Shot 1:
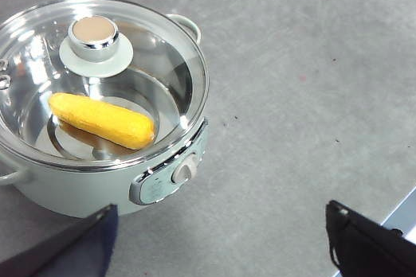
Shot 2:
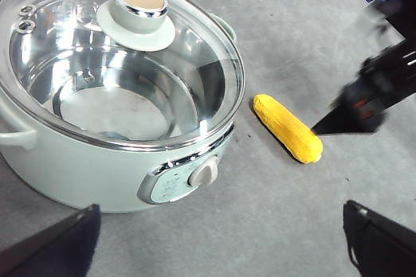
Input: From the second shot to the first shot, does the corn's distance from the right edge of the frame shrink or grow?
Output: Grow
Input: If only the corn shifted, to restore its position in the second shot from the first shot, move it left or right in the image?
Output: Right
